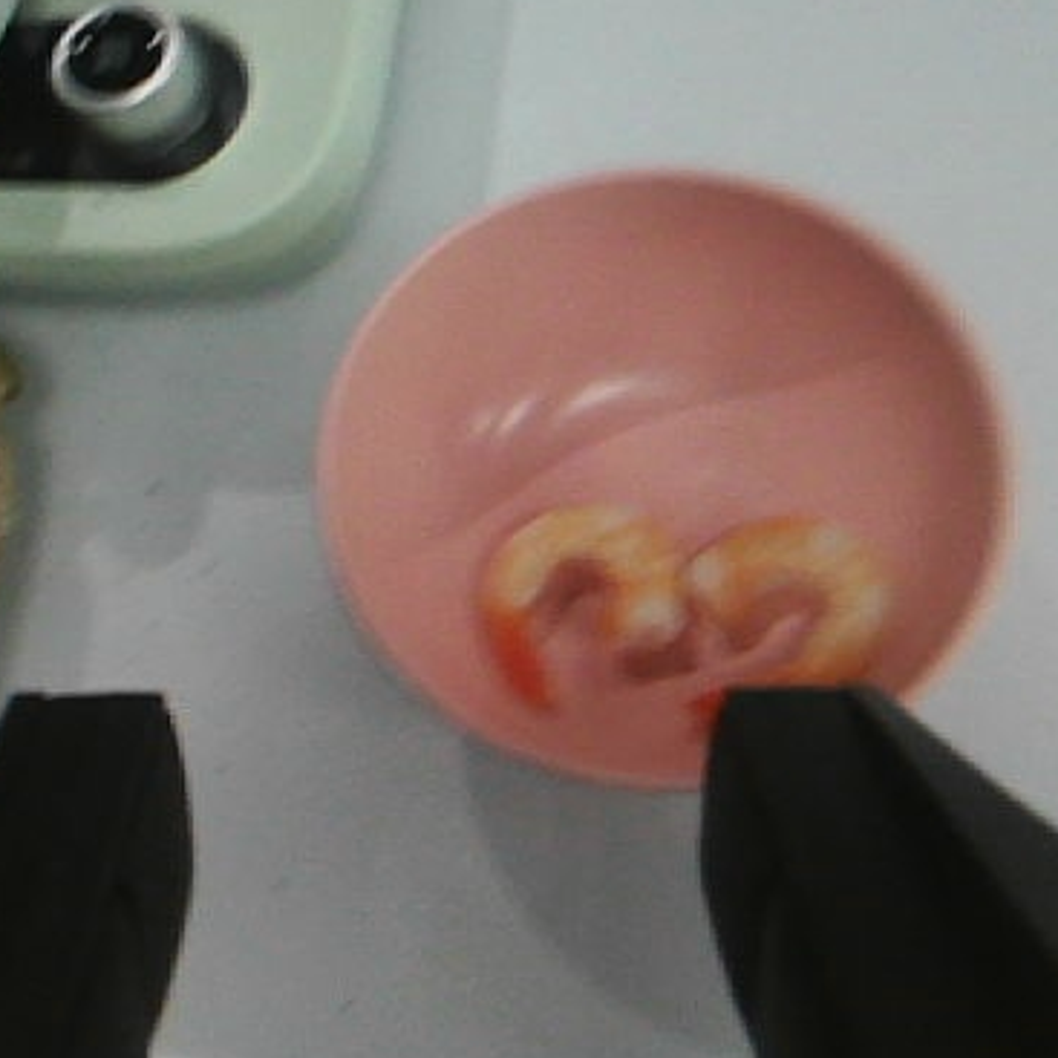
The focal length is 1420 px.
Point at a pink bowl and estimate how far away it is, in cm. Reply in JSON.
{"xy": [693, 347], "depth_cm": 33.0}
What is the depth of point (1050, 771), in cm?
29.4
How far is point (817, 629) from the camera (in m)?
0.30
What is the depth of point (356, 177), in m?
0.35
